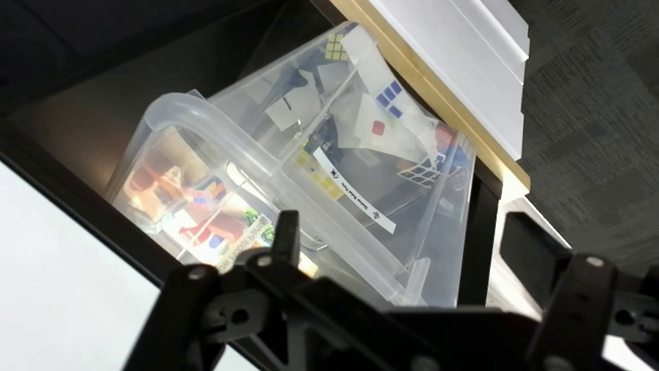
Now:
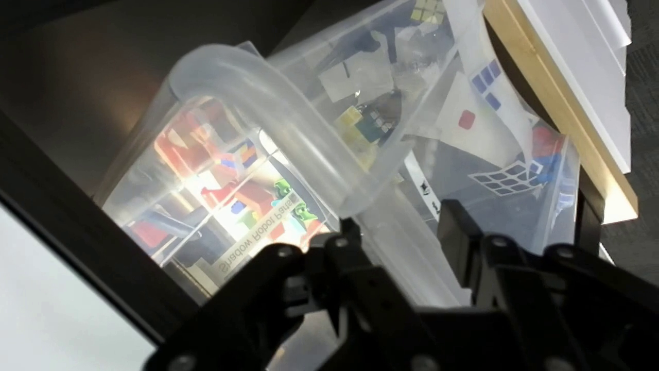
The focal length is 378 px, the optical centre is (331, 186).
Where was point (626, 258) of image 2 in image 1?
[586, 247]
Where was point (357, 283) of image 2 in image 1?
on the gripper
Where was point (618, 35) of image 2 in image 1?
[516, 52]
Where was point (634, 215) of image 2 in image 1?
[527, 191]
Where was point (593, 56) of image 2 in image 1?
[485, 72]
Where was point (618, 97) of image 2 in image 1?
[513, 103]
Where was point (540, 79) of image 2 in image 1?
[430, 94]
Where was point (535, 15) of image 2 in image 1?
[420, 47]
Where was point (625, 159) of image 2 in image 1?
[515, 148]
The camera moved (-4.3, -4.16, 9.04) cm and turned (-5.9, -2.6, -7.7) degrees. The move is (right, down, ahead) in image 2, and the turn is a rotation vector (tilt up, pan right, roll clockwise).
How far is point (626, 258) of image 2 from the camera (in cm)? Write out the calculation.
Same point in image 1: (586, 247)
Lens distortion: small
Corrected for the turn = (586, 247) rotated by (5.9, 2.6, 7.7) degrees = (599, 244)
Parallax in x = 599 - 626 = -27 px
Pixels from centre = 599 - 331 = 268 px
Depth = (focal length * move right - pixels from centre * move ahead) / parallax = (378 * (-4.3) - 268 * 9.04) / (-27) = (-1625.4 - 2422.72) / (-27) = -4048.12 / (-27) = 149.9 cm
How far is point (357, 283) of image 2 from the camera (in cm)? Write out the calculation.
Same point in image 1: it moves with the camera, so can't triangulate
Depth by eye: about 9.7 cm
